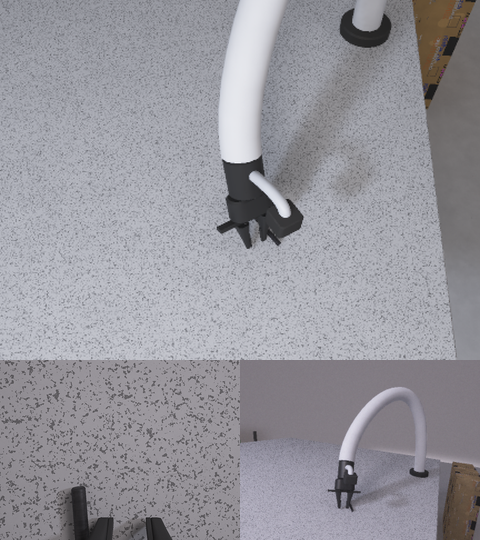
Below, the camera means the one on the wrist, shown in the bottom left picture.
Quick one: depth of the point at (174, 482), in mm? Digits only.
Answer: 98
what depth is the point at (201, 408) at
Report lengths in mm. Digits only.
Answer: 99
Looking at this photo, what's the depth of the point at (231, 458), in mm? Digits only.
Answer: 100
